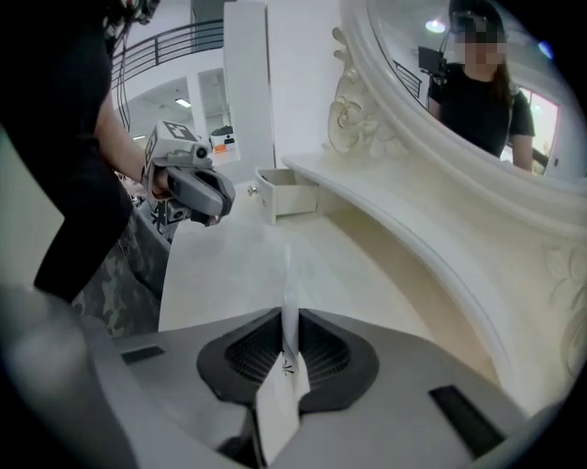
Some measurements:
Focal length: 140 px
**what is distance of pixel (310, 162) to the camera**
26.9cm

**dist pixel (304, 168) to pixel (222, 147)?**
156.5cm

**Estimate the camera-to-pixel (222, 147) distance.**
126.3cm

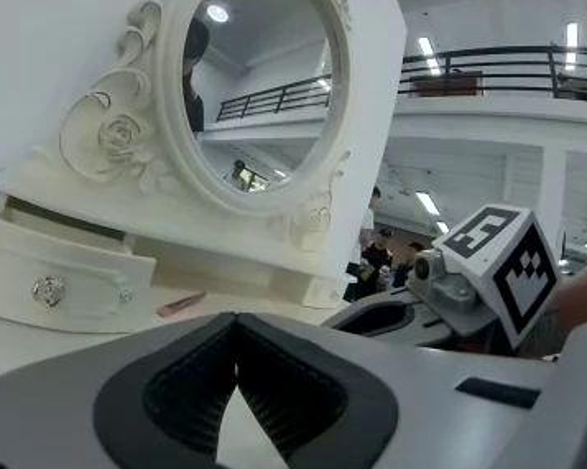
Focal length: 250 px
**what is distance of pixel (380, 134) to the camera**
89.9cm

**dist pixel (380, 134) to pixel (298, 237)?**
55.9cm

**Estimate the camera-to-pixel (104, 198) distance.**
30.0cm

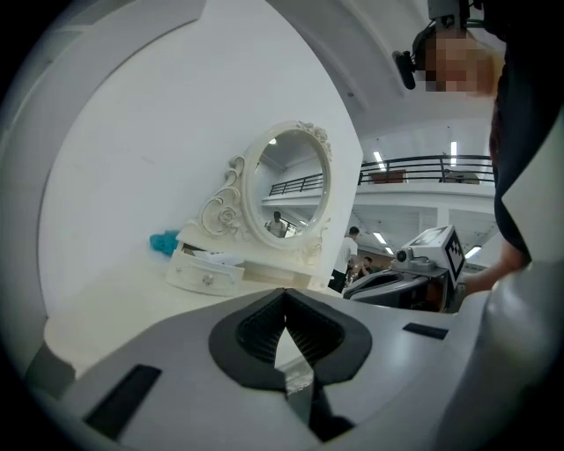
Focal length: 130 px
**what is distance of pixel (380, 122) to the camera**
293.9cm

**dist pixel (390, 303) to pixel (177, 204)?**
58.2cm

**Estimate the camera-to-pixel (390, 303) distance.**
10.9cm

